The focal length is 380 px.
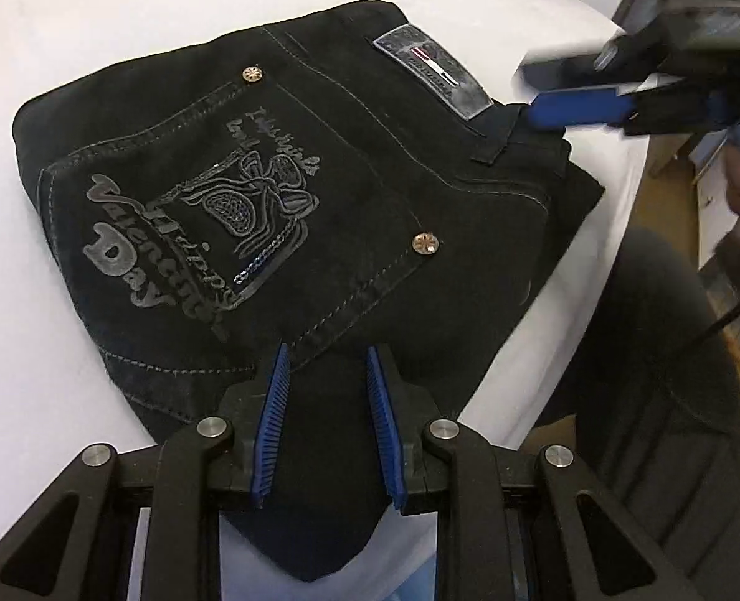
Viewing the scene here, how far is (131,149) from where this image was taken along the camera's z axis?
13.9 centimetres

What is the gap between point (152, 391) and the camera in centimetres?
11.9

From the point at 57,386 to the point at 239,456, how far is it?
114mm

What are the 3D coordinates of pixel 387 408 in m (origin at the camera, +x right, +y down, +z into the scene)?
(0.005, 0.027, 0.095)

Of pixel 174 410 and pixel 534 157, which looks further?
pixel 534 157

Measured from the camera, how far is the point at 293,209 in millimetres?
153

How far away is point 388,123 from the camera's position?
18.8 cm

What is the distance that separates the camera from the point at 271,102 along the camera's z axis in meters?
0.168

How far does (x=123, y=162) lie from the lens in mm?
137

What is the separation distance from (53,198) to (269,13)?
0.322m

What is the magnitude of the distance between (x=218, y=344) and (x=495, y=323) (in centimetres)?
11.4

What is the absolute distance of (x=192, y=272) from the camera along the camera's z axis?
136 mm

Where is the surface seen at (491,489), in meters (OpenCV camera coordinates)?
(0.024, 0.036, 0.066)

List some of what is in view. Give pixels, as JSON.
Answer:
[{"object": "white bed", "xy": [26, 13]}]

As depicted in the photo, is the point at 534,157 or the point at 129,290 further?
the point at 534,157

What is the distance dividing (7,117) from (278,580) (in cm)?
35.3

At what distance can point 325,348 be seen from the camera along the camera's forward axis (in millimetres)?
136

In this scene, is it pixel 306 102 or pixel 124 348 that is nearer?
pixel 124 348
